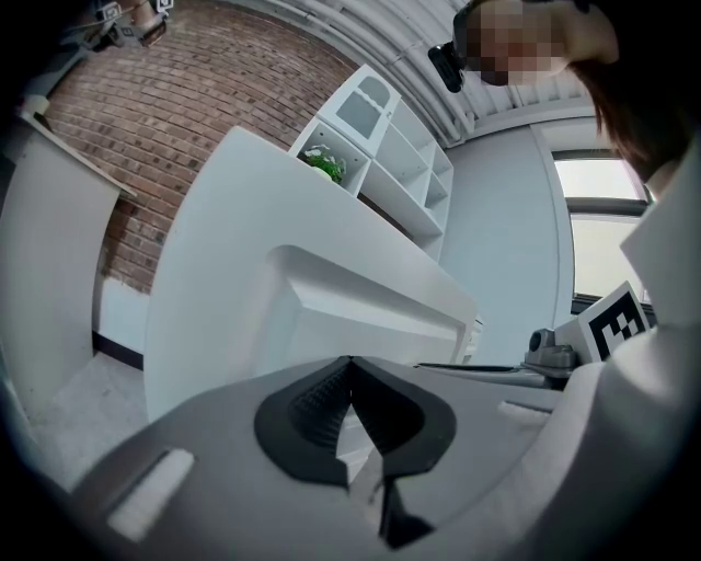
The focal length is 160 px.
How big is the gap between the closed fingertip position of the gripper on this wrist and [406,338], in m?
0.057

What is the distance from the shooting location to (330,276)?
110mm

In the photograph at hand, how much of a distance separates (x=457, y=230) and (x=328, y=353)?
156.5cm

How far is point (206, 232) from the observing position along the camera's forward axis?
7.0 cm

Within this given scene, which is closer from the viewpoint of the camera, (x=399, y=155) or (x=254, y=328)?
(x=254, y=328)

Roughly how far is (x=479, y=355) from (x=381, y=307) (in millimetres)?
1188

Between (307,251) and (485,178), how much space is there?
1888 mm

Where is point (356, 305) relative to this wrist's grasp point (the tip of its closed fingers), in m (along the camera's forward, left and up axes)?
(0.012, 0.003, 0.032)

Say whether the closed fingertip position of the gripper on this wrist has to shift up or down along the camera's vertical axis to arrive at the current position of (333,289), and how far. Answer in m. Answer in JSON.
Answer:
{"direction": "up", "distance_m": 0.045}

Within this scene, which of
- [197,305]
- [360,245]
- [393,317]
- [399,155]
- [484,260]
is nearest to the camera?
[197,305]

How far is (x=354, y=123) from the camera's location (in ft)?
1.826

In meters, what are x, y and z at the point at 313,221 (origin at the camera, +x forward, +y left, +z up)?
(0.099, 0.023, 0.035)

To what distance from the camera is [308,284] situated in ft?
0.346

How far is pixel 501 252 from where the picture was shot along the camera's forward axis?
37.13 inches

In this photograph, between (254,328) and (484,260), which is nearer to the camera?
(254,328)

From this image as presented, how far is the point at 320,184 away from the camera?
99mm

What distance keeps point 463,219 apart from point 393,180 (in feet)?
3.086

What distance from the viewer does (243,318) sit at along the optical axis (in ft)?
0.280

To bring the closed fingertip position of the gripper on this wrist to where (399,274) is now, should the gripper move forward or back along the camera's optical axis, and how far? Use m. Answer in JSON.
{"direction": "forward", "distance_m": 0.022}

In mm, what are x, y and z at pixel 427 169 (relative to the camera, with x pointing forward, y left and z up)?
(895, -498, 693)

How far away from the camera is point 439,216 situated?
1.060 meters

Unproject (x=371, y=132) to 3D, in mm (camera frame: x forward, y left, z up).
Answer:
(609, -99, 663)

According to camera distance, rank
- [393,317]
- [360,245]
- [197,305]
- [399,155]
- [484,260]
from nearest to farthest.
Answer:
[197,305] → [360,245] → [393,317] → [399,155] → [484,260]

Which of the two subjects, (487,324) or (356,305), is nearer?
(356,305)

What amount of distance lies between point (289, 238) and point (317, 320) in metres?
0.055

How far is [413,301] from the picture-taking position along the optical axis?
146mm

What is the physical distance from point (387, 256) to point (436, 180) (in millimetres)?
1192
